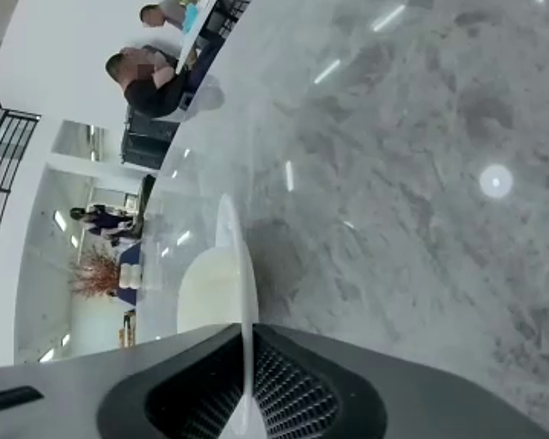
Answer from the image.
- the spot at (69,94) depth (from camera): 256.3 centimetres
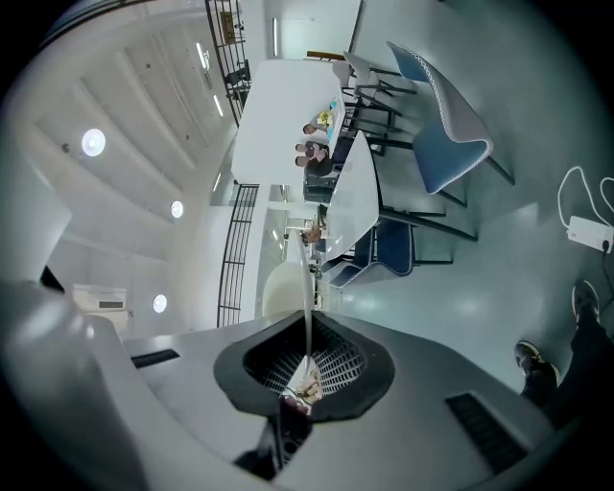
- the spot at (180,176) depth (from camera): 466.4 centimetres
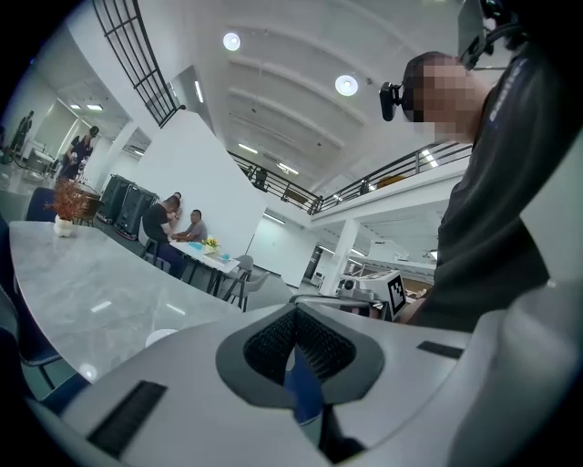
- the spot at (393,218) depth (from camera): 243.3 centimetres
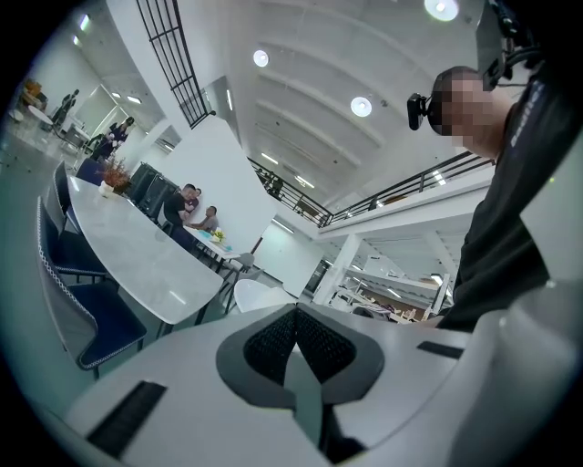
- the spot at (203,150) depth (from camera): 323.2 centimetres
